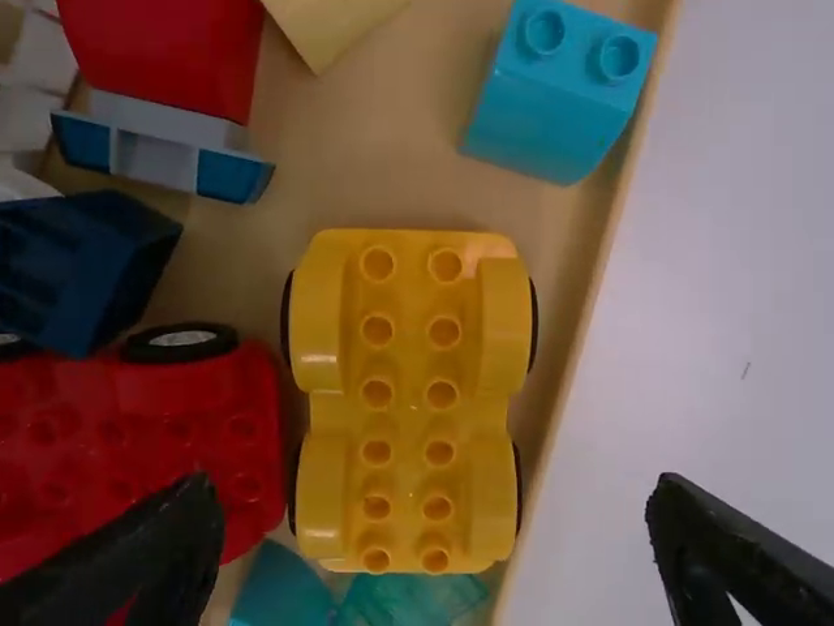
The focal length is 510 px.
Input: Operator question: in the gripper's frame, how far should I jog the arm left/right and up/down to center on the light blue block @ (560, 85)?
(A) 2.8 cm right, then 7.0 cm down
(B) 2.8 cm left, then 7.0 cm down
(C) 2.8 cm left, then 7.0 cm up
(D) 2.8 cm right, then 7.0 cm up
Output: D
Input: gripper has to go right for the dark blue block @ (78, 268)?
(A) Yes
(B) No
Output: B
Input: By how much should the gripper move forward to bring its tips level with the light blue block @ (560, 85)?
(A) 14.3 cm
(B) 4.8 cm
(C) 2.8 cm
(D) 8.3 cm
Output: B
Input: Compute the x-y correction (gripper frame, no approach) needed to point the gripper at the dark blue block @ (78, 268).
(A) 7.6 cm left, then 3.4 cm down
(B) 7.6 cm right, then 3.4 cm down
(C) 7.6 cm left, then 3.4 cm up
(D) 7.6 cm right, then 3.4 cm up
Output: C
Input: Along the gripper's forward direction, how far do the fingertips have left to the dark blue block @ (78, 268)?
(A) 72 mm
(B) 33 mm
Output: B
